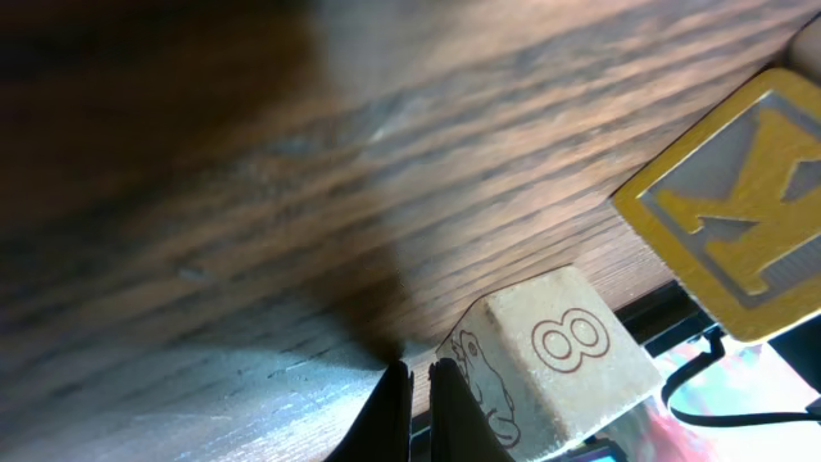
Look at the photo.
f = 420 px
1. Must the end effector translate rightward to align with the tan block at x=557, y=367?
yes
